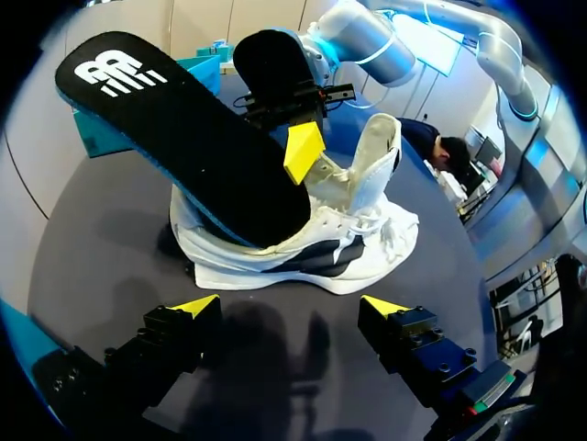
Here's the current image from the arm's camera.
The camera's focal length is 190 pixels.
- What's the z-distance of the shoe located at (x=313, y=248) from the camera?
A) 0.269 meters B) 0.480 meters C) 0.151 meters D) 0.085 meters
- C
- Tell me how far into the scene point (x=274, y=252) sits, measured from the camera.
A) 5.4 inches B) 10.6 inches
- A
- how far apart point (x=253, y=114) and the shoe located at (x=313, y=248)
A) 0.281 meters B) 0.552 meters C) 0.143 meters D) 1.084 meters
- C
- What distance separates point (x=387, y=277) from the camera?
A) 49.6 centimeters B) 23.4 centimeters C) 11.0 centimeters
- B
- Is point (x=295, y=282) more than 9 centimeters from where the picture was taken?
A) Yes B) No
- A
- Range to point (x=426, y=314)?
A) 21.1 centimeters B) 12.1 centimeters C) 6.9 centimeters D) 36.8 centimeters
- C
